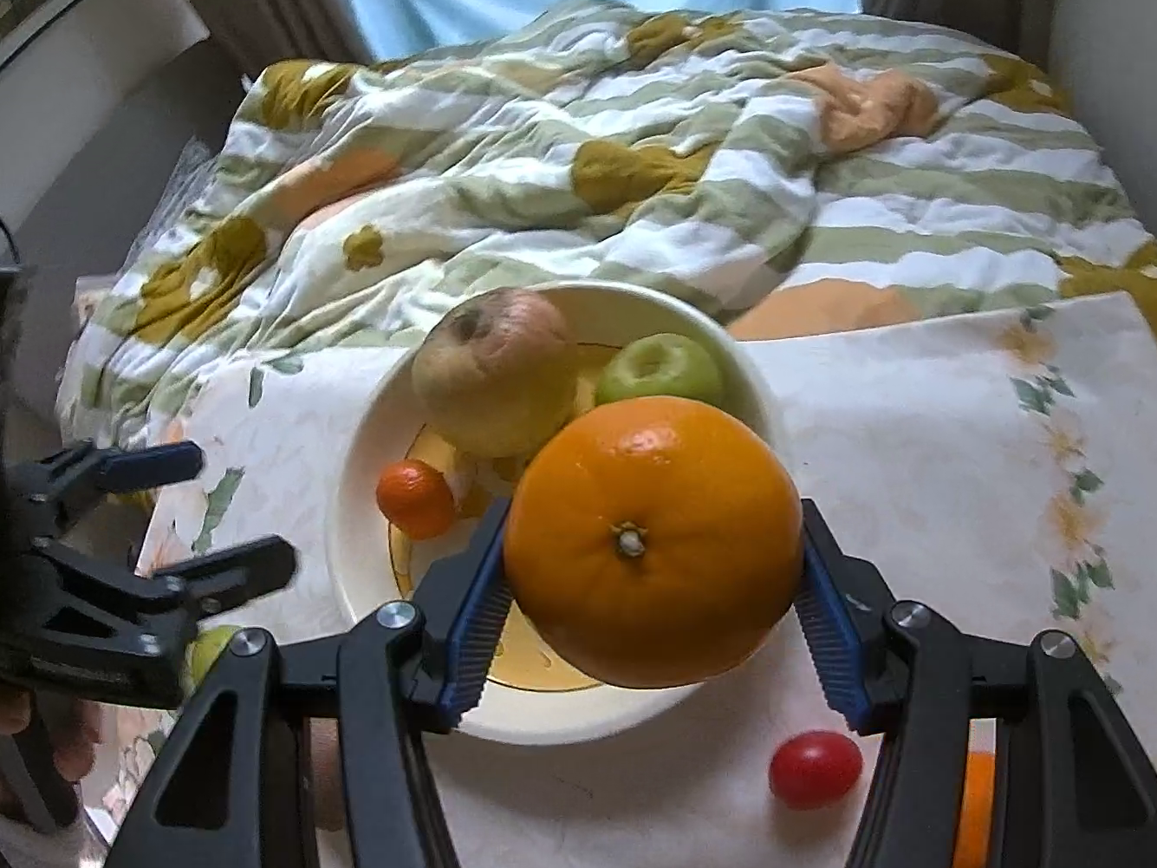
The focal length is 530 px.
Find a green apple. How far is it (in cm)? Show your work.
Location: (655, 365)
Endpoints: (605, 368), (720, 370)
Span in pixels = sqrt((720 - 605)^2 + (370 - 368)^2) = 115 px
True span ≈ 4.3 cm
Distance = focal length * true span / span in pixels = 530 * 4.3 / 115 = 19.8 cm
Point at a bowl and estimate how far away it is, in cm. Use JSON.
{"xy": [540, 706], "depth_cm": 16.4}
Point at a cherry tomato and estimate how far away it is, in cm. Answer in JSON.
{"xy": [814, 768], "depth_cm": 13.3}
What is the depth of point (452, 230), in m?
0.62
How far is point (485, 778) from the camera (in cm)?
16.4
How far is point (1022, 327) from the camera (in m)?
0.23
